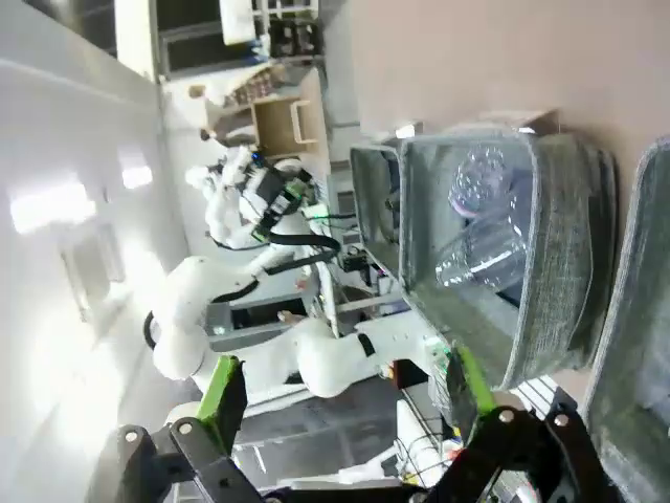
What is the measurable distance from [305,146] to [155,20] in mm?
4227

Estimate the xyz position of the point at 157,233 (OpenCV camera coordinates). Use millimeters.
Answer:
(-2118, -321, 4167)

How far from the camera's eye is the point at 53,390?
1.852 meters

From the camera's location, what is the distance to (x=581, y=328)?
11.04 inches

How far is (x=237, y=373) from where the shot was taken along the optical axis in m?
0.129

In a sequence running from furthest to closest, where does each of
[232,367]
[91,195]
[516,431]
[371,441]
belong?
1. [371,441]
2. [91,195]
3. [232,367]
4. [516,431]

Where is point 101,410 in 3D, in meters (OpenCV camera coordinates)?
(-1.760, 1.121, 2.314)

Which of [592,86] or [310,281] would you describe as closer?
[592,86]

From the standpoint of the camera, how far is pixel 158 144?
4614 mm

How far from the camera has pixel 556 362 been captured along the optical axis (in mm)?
287

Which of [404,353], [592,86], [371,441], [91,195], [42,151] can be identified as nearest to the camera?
[592,86]

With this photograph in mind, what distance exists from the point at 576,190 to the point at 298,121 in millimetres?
2142

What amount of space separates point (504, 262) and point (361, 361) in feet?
1.796

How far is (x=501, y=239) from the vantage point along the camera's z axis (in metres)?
0.366

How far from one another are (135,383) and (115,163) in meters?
2.155

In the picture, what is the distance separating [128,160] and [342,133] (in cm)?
281.3

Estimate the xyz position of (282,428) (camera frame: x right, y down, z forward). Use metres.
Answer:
(-0.624, 1.935, 4.076)

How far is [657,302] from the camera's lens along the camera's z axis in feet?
0.685

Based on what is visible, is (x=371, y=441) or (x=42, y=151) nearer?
(x=42, y=151)

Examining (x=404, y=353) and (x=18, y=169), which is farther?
(x=18, y=169)

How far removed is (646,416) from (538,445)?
251 millimetres

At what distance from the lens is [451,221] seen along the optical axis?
0.515m

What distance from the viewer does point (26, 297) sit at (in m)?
1.801
